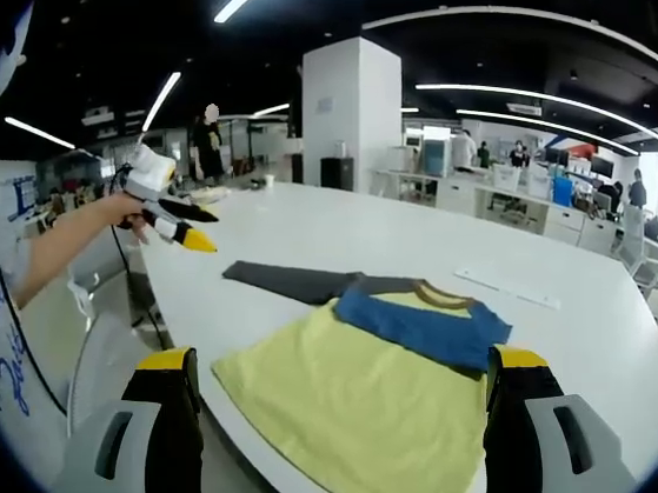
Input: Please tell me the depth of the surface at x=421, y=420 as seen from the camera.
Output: 0.23 m
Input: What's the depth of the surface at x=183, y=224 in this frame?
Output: 0.31 m
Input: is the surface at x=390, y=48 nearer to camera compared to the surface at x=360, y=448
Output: no
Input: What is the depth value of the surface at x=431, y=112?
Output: 5.48 m
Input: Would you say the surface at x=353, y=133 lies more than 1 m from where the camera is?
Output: yes
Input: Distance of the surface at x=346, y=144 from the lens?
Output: 2.96 m
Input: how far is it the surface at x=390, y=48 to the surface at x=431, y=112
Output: 3.36 m
